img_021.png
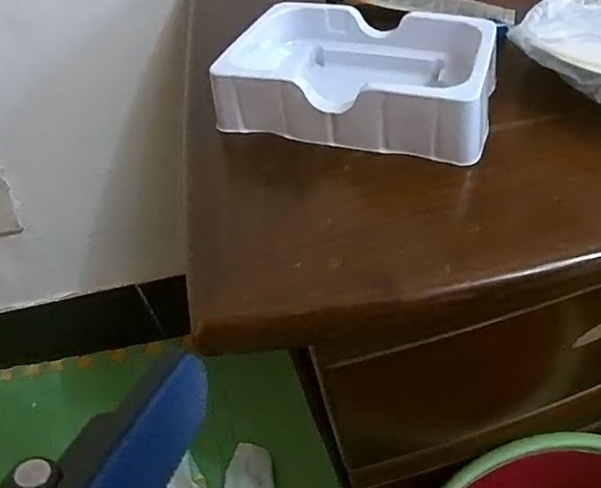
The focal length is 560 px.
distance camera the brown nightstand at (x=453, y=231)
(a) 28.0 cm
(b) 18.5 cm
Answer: b
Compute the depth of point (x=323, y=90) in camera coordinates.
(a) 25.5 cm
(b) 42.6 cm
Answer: a
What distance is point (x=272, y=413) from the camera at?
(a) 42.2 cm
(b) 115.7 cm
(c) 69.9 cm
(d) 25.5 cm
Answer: c
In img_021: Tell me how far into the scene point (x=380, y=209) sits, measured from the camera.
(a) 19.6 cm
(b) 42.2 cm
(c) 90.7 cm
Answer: a
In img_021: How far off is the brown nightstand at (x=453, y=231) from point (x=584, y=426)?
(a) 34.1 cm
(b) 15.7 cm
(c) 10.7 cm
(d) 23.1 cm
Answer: a
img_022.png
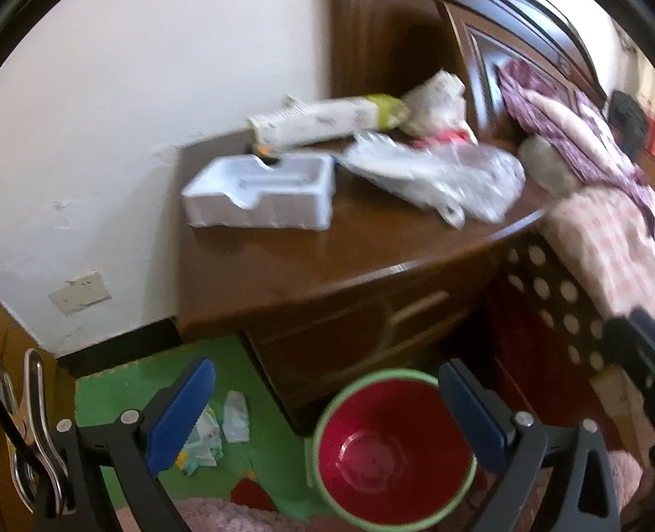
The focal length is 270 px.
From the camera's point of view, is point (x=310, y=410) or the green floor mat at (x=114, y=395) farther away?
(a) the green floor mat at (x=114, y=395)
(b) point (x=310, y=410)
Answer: a
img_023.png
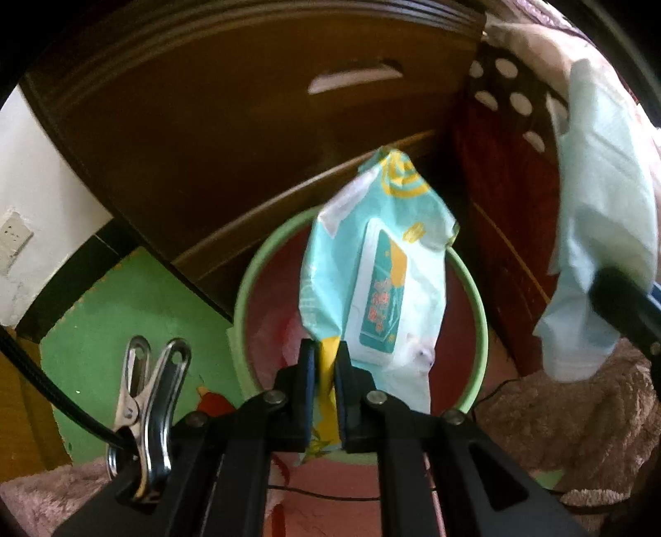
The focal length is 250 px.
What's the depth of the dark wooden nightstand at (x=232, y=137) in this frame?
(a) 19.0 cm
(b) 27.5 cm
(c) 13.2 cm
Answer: c
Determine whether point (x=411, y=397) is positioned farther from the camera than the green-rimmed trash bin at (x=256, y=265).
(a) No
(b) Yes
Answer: a
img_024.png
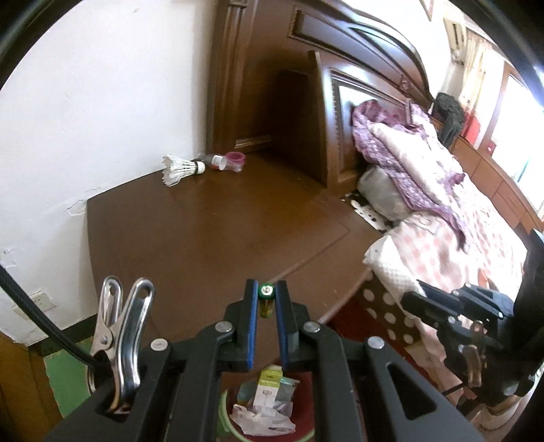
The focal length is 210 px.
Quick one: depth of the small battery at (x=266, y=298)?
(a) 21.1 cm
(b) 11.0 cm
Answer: b
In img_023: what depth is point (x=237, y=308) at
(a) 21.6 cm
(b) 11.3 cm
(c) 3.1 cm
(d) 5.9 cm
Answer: a
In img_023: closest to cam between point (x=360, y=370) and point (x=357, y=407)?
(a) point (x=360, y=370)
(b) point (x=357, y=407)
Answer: b
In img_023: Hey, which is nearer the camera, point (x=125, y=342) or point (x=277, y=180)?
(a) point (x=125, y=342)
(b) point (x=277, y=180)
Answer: b
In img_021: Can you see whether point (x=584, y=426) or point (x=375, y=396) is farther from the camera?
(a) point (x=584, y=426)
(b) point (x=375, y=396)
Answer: a
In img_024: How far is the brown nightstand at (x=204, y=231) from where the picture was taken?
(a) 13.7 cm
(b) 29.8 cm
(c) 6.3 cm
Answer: b
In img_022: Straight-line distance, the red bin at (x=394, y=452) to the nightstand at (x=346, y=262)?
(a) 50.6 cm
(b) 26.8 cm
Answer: a
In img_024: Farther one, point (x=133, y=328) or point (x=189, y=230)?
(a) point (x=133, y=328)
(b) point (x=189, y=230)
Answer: b
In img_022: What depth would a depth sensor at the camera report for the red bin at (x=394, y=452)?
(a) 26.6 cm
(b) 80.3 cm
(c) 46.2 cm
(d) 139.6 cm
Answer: c
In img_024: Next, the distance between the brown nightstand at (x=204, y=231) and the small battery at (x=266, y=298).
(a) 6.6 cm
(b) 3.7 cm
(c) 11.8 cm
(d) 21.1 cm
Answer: d
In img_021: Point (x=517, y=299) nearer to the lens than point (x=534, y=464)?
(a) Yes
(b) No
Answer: a
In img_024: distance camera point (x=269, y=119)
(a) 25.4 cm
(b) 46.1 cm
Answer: b
